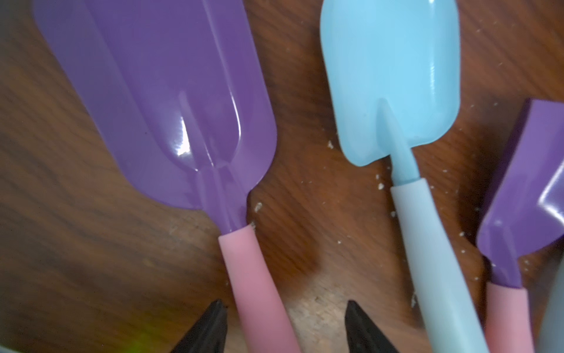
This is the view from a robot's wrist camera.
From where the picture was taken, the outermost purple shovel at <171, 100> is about 3.6 inches away.
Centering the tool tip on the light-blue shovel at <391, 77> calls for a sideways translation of 2.4 inches right.
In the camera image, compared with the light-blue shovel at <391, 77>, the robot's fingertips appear lower.
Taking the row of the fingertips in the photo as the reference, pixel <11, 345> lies below it.
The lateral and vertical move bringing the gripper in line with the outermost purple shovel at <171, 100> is 2.0 inches left and 3.1 inches up.
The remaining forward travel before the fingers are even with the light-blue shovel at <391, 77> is 2.3 inches.
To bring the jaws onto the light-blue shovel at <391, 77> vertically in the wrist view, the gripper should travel 3.5 inches up.
